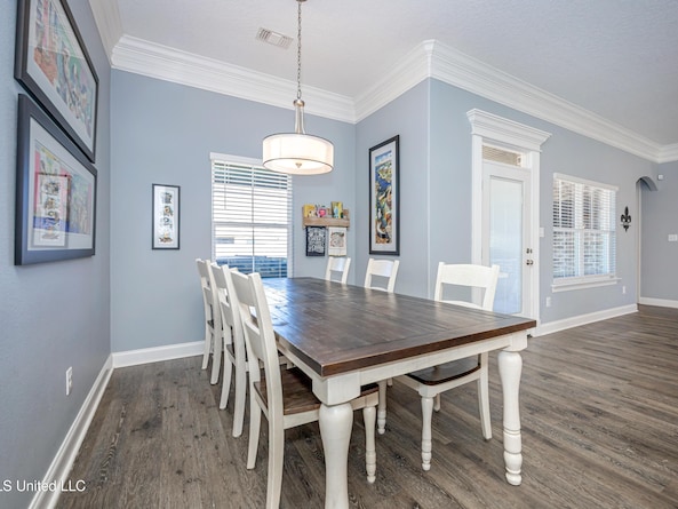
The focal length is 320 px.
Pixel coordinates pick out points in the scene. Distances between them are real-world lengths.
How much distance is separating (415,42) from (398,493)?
3.31m

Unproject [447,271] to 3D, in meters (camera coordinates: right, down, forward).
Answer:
(0.71, 0.11, 2.06)

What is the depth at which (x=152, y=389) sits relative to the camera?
2.43 metres

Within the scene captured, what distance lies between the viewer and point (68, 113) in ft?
5.52

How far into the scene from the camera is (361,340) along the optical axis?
1156 millimetres

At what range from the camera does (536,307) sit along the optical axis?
3.76 metres

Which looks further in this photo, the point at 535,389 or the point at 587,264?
the point at 587,264

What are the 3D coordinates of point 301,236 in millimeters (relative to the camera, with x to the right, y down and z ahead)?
(-430, -213, 3721)

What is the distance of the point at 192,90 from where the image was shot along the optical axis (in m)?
3.16

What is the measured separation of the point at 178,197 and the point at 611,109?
5.28m

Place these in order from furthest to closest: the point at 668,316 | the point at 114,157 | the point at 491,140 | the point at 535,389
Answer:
the point at 668,316, the point at 491,140, the point at 114,157, the point at 535,389

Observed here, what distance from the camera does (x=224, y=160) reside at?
10.8 ft

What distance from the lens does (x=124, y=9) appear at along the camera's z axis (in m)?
2.51

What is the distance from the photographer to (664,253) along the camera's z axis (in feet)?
18.5

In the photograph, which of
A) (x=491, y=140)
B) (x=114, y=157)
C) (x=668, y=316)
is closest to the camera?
(x=114, y=157)

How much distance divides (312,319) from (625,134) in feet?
19.5

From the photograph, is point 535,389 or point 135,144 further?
point 135,144

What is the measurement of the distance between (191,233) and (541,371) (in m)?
3.43

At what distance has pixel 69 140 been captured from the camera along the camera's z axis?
5.60ft

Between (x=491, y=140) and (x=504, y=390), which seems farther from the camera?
(x=491, y=140)

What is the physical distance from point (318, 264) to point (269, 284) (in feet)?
3.52

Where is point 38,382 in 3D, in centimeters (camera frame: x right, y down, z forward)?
(-119, 51, 130)

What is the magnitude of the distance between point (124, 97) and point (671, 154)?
8093 mm
